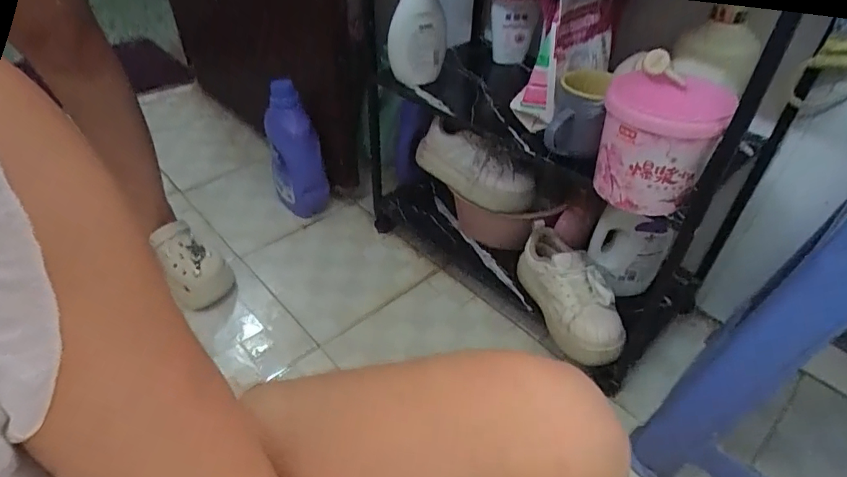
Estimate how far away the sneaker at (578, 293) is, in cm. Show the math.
Opposite edges: (535, 222), (614, 361)
True size across the line of sight ≈ 26.6 cm
Apparent size = sqrt((614 - 535)^2 + (361 - 222)^2) = 160 px
Focal length ≈ 490 px
Distance = focal length * true size / apparent size = 490 * 26.6 / 160 = 81.5 cm
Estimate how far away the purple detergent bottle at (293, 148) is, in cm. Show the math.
Opposite edges: (277, 79), (309, 218)
True size across the line of sight ≈ 30.9 cm
Apparent size = sqrt((309 - 277)^2 + (218 - 79)^2) = 143 px
Distance = focal length * true size / apparent size = 490 * 30.9 / 143 = 105.9 cm
